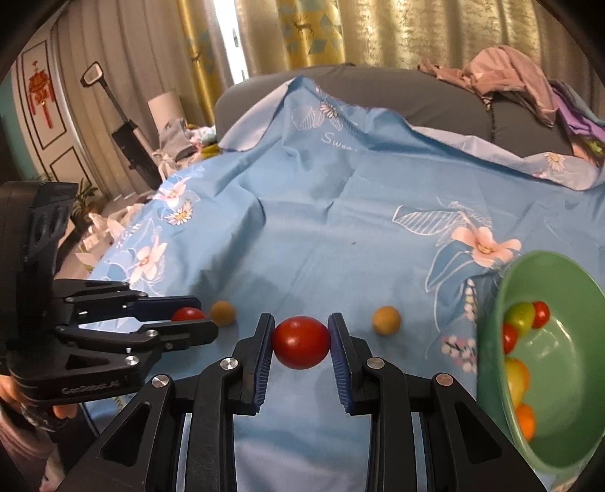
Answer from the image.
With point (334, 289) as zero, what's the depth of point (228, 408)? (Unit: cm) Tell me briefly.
Just about -17.9 centimeters.
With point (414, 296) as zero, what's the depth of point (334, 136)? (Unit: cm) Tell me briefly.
Just about 27.0 centimeters.
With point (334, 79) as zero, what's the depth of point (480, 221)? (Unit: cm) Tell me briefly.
Just about -17.7 centimeters.
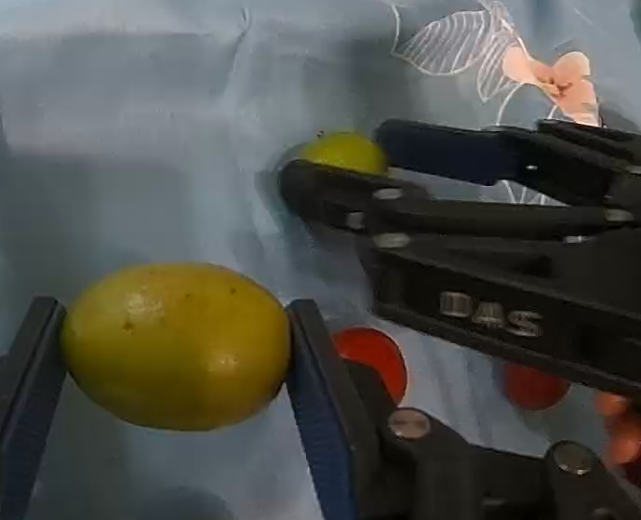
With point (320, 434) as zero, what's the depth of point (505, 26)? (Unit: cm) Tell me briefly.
Just about 20.5 centimeters.
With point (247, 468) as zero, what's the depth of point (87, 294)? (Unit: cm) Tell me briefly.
Just about -5.6 centimeters.
